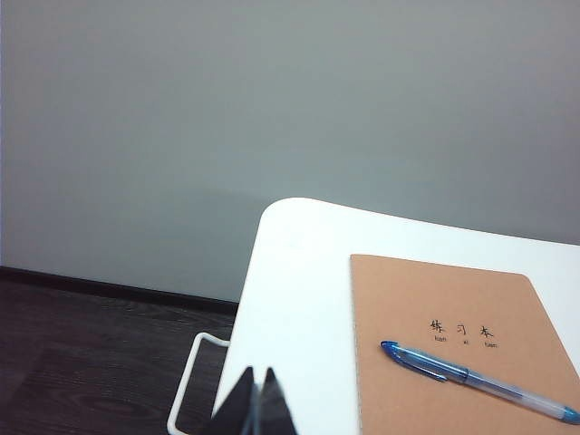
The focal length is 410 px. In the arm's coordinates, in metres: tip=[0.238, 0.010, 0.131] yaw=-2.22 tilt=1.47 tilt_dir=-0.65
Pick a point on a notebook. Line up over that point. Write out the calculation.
Notebook: pixel (435, 309)
Where the gripper would land: below the picture
Gap right in the picture ≈ 0.142 m
Gap up in the picture ≈ 0.205 m
Picture right, in the arm's axes = (cos(yaw), sin(yaw)) = (cos(-2.22), sin(-2.22)) = (-0.605, -0.797)
Picture up, in the arm's axes = (-sin(yaw), cos(yaw)) = (0.797, -0.605)
Move = gap right · picture right + gap up · picture up = 0.142 · (-0.605, -0.797) + 0.205 · (0.797, -0.605) = (0.077, -0.237) m
Goal = tip + move = (0.238, 0.010) + (0.077, -0.237) = (0.315, -0.227) m
Distance to move = √(0.077² + (-0.237)²) = 0.249 m
Lined up before moving (within 0.02 m)? 0.249 ≥ 0.02, so no
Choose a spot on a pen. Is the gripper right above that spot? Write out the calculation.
Pen: pixel (476, 381)
Where the gripper would land: below the picture
Gap right in the picture ≈ 0.154 m
Gap up in the picture ≈ 0.132 m
Picture right, in the arm's axes = (cos(yaw), sin(yaw)) = (cos(-2.22), sin(-2.22)) = (-0.605, -0.797)
Picture up, in the arm's axes = (-sin(yaw), cos(yaw)) = (0.797, -0.605)
Move = gap right · picture right + gap up · picture up = 0.154 · (-0.605, -0.797) + 0.132 · (0.797, -0.605) = (0.012, -0.203) m
Goal = tip + move = (0.238, 0.010) + (0.012, -0.203) = (0.250, -0.193) m
Distance to move = √(0.012² + (-0.203)²) = 0.203 m
Lined up (within 0.02 m)? 0.203 ≥ 0.02, so no
